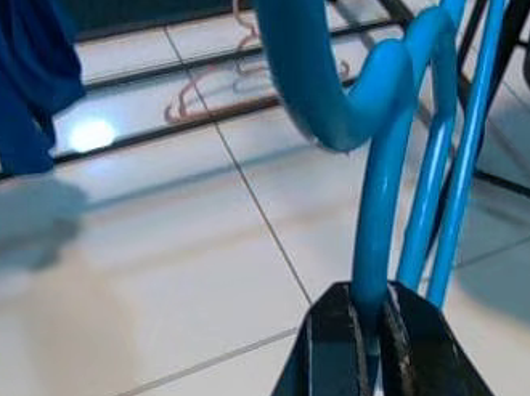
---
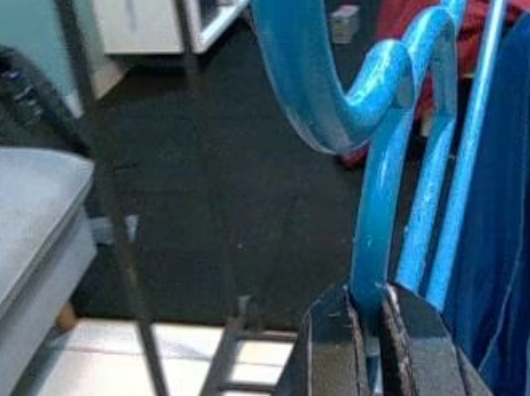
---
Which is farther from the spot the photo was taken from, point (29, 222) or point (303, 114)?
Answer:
It would be point (29, 222).
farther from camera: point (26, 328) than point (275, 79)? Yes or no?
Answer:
yes
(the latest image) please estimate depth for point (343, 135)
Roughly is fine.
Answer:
Maybe 0.07 m.
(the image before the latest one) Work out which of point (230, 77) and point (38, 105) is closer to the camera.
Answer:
Point (38, 105) is closer.
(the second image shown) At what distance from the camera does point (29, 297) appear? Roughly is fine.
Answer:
I'd say 0.99 m.
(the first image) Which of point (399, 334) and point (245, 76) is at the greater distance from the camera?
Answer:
Point (245, 76) is more distant.
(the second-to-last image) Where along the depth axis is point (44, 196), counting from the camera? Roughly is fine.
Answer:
I'd estimate 0.95 m.
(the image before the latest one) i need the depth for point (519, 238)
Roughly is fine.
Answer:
Estimated at 0.98 m.
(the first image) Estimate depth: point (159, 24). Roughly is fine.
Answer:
It's roughly 1.21 m from the lens.
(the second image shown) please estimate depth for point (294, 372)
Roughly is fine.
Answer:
0.08 m.
